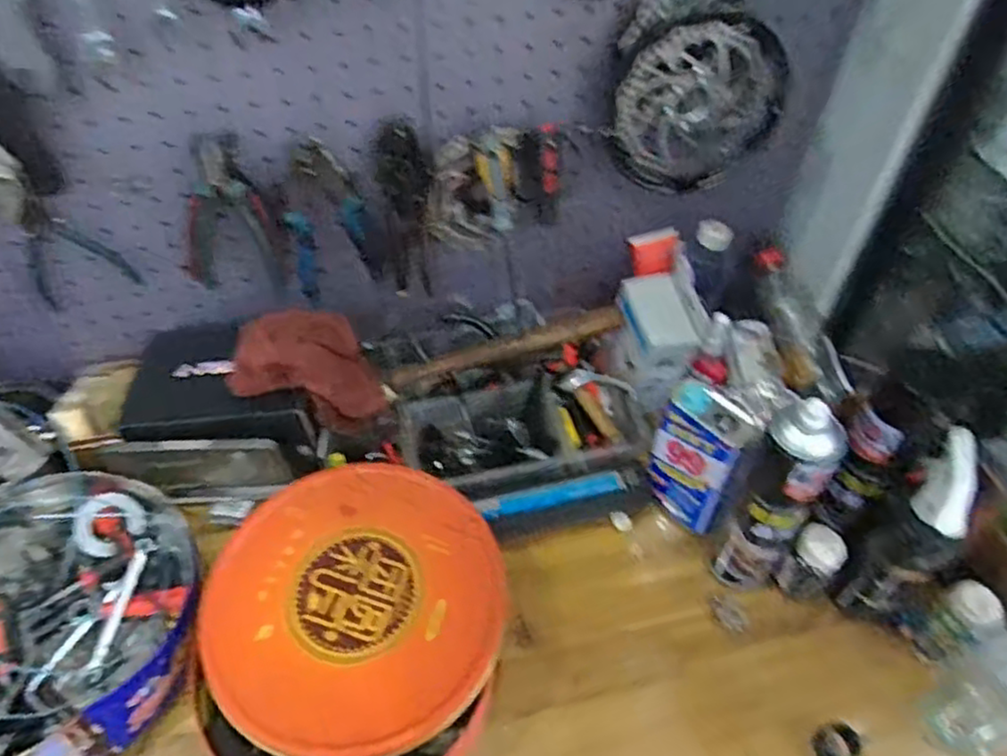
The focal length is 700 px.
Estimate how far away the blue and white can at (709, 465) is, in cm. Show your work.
Edges: (735, 396), (669, 515)
Physical span parallel to the image plane ≈ 14.6 cm
Apparent span = sqrt((735 - 669)^2 + (515 - 396)^2) = 136 px
Distance from the camera = focal length * physical span / apparent span = 700 * 14.6 / 136 = 75.1 cm
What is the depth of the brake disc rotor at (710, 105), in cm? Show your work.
Edges: (612, 97), (785, 97)
Physical span parallel to the image plane ≈ 18.0 cm
Apparent span = 785 - 612 = 173 px
Distance from the camera = focal length * physical span / apparent span = 700 * 18.0 / 173 = 72.8 cm
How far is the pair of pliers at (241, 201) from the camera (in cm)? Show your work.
Edges: (220, 132), (212, 287)
Physical span parallel to the image plane ≈ 16.0 cm
Apparent span = sqrt((220 - 212)^2 + (287 - 132)^2) = 155 px
Distance from the camera = focal length * physical span / apparent span = 700 * 16.0 / 155 = 72.3 cm
